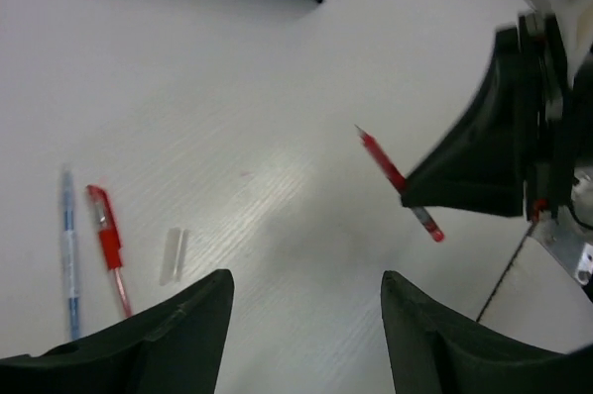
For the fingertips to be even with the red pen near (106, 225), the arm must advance 10.3 cm.
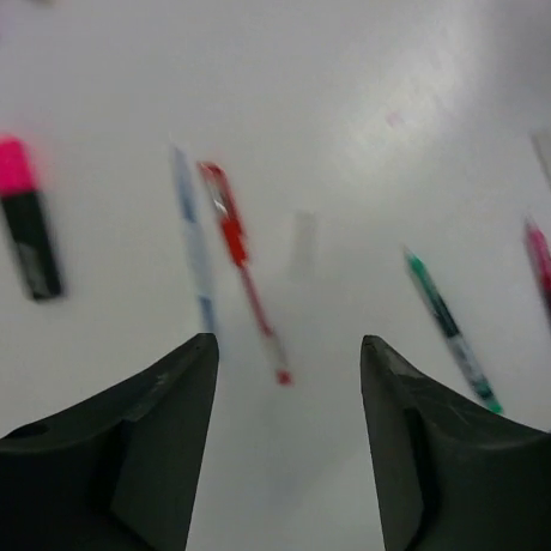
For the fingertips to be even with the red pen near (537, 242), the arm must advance 11.6 cm.
